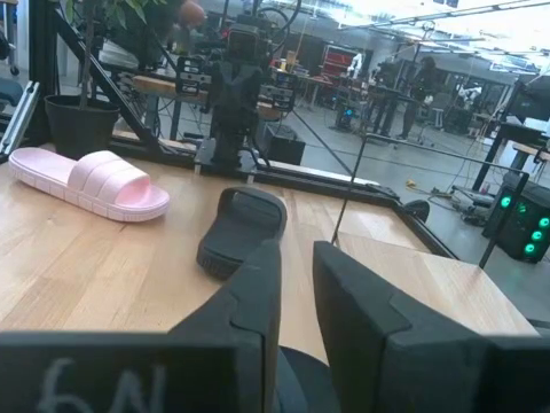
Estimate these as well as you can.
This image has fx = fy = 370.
**Question:** How far is it from the surface at (59, 280) over to the surface at (46, 88), in meters? A rough figure will do.
**Answer:** 0.5 m

**Question:** Given the surface at (524, 95) and the surface at (540, 218), return the one closer to the camera.
**Answer:** the surface at (540, 218)

**Question:** Camera-to-surface at (160, 233) range, in meters? A rough figure will do.
**Answer:** 0.5 m

**Question:** Distance between the surface at (401, 177) and the surface at (160, 233) please
Measure in meters. A rough figure will do.
**Answer:** 4.0 m

**Question:** Depth-wise, the surface at (401, 177) or the surface at (288, 145): which comes first?
**Answer:** the surface at (288, 145)

**Question:** How far is the surface at (59, 280) from me, looking through this camera, in meters? A rough figure will do.
**Answer:** 0.4 m

**Question:** Say the depth of the surface at (46, 88). Measure in meters. A rough figure will do.
**Answer:** 0.7 m

